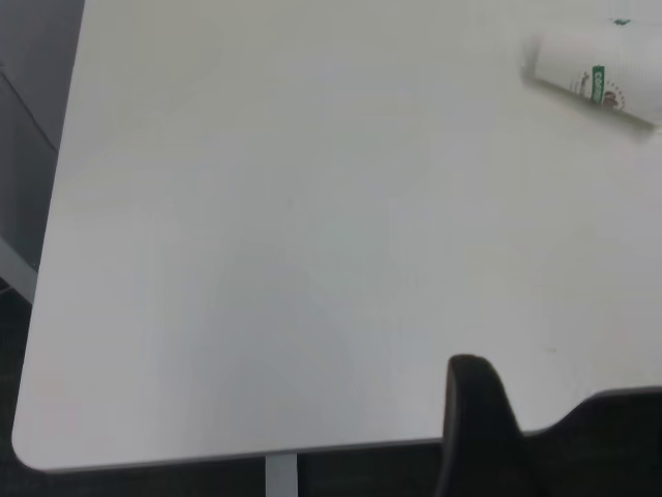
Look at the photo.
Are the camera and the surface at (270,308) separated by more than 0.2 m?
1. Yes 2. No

1. Yes

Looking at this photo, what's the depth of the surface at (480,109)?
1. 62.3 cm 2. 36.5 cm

1. 62.3 cm

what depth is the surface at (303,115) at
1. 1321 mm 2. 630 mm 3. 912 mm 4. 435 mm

2. 630 mm

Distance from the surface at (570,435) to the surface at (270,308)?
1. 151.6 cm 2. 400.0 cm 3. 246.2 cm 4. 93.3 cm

4. 93.3 cm

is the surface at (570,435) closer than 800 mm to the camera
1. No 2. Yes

1. No

